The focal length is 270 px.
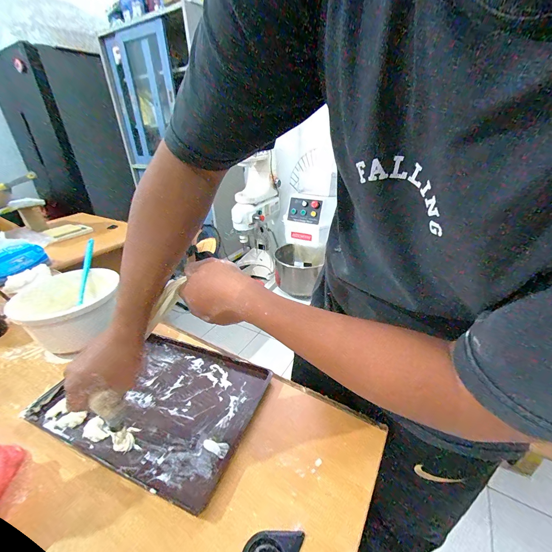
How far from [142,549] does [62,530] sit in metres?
0.11

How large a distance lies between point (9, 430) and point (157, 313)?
1.133ft

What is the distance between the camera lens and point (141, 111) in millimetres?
2153

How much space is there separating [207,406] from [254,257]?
1.66 metres

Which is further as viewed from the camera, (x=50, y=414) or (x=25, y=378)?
(x=25, y=378)

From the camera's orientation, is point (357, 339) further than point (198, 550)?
No

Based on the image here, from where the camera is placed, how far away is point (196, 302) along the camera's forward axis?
1.137ft

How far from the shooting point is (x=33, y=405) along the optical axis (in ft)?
1.56

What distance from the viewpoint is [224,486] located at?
373mm

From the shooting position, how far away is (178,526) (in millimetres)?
338

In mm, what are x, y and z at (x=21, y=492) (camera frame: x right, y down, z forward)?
(-361, 306, 383)

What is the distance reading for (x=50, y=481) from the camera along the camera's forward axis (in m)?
0.39

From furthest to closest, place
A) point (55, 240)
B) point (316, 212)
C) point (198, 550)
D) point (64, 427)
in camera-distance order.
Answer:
1. point (316, 212)
2. point (55, 240)
3. point (64, 427)
4. point (198, 550)

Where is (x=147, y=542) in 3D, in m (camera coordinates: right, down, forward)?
(-0.159, 0.329, 0.335)

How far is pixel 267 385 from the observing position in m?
0.50

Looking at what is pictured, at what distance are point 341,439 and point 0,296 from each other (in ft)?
2.90

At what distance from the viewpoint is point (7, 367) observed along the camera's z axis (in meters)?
0.58

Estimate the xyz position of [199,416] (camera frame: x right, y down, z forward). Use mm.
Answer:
(-132, 240, 463)

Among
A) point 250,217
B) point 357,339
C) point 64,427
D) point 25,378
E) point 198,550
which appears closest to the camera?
point 357,339

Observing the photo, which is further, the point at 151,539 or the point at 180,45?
the point at 180,45

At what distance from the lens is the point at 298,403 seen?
1.591 ft

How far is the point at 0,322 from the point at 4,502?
1.706ft

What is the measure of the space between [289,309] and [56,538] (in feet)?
1.35
